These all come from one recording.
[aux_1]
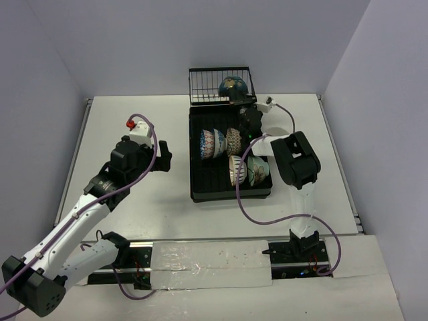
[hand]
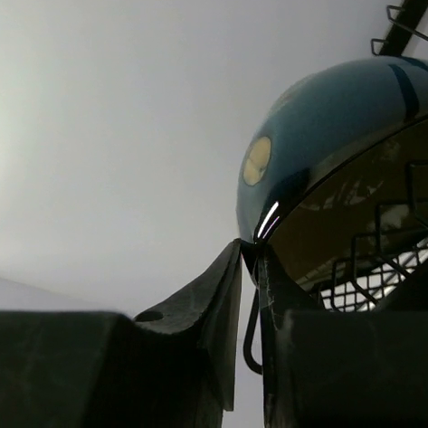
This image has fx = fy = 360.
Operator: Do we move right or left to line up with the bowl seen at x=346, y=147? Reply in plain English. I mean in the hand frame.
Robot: Relative to the end effector, the bowl seen at x=346, y=147 falls on the right.
